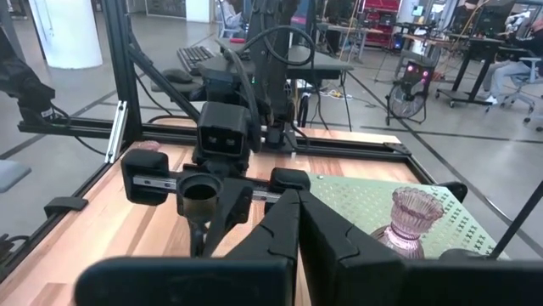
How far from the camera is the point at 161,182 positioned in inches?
10.41

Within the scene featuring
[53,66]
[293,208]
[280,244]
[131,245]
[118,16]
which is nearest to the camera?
[280,244]

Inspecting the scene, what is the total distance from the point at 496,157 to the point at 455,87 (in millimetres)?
2122

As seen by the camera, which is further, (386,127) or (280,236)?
(386,127)

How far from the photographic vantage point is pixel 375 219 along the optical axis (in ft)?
1.784

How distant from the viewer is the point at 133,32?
0.613 m

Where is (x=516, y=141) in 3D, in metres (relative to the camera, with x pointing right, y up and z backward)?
(2.964, 0.179, -3.332)

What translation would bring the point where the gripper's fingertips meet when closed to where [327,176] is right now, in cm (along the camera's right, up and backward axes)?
(11.8, -2.9, -54.1)

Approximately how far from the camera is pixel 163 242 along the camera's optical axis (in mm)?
442

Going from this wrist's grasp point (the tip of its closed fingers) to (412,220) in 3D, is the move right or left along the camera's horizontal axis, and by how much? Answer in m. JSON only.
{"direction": "right", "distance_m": 0.099}

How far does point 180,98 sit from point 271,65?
25.3cm

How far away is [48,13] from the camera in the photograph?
3396 mm

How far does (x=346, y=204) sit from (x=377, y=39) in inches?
218.84

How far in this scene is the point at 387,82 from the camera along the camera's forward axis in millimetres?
4928

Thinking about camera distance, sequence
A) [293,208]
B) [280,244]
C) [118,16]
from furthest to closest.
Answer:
[118,16], [293,208], [280,244]

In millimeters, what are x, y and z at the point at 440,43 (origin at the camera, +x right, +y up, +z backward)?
(2666, 1778, -4343)

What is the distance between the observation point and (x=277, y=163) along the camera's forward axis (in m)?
0.691

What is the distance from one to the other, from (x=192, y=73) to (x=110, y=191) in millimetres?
621

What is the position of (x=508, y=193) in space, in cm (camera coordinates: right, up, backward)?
(199.5, -31.3, -231.5)

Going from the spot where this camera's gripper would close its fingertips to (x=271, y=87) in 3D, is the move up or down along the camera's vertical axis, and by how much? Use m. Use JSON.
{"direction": "up", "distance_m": 0.170}

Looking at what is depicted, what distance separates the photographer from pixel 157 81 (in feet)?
2.132

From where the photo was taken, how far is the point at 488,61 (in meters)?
4.063

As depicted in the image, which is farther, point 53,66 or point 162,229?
point 53,66

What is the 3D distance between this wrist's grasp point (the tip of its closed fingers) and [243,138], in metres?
0.169

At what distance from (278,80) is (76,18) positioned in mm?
4156

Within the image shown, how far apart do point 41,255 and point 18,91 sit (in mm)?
468

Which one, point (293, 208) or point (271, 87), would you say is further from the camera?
point (271, 87)
